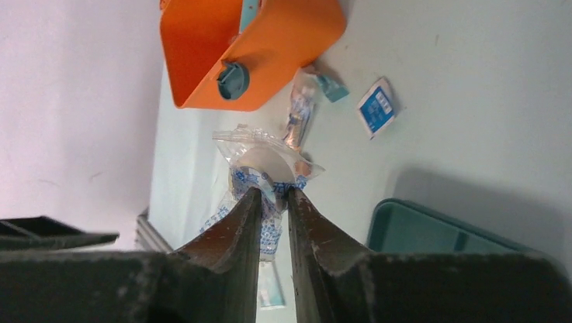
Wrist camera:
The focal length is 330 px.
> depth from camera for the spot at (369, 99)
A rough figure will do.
roughly 36 cm
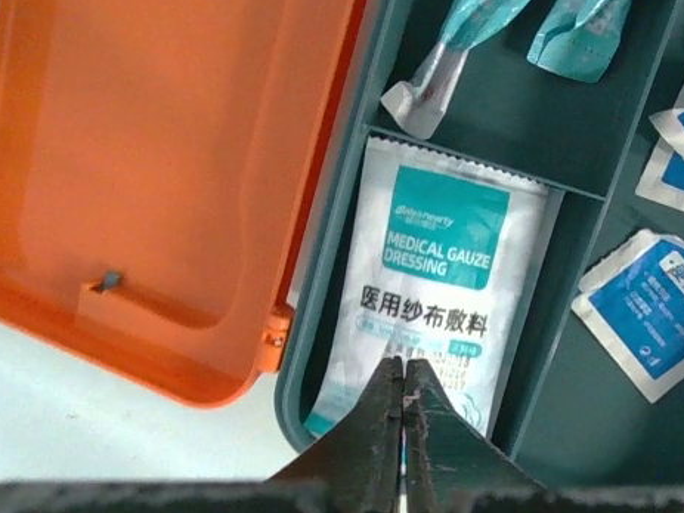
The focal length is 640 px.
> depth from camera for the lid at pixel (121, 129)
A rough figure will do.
roughly 25 cm
